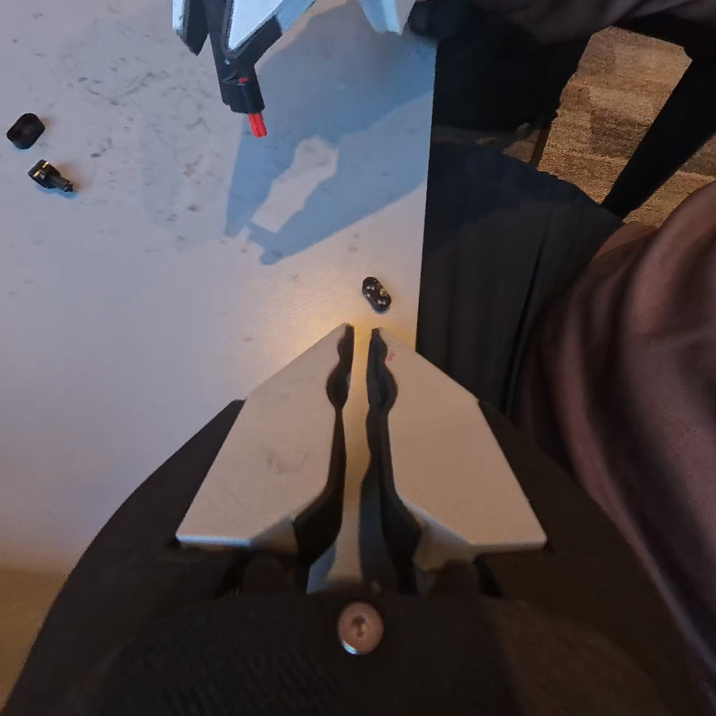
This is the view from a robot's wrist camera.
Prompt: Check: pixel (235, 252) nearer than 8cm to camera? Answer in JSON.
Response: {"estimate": false}

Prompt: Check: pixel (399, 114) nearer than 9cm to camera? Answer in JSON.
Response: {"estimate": false}

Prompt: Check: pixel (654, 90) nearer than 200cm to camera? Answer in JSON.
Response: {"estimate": true}

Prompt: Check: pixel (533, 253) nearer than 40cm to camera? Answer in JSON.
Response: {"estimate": true}

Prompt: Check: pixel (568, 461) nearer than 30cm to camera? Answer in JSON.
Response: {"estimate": true}

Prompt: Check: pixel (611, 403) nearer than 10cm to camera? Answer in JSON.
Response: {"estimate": false}

